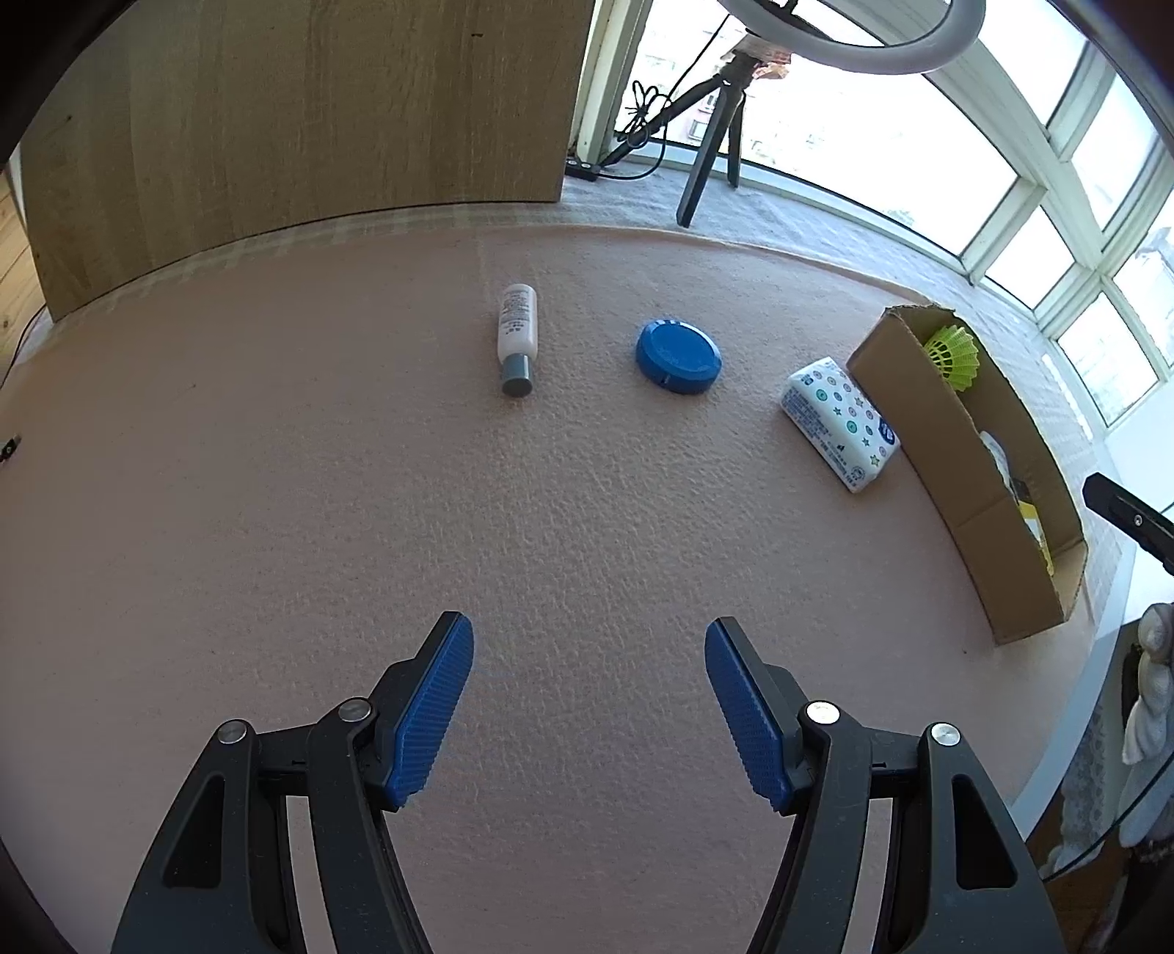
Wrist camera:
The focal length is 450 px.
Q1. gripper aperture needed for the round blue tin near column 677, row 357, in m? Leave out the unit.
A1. 0.049

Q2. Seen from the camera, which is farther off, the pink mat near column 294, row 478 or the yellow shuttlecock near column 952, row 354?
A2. yellow shuttlecock

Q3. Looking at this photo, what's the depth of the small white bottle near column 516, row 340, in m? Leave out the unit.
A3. 0.214

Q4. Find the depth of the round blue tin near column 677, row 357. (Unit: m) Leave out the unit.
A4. 0.239

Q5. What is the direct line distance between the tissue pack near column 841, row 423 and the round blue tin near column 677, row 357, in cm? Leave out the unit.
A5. 10.2

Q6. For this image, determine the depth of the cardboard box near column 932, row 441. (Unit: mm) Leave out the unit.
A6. 245

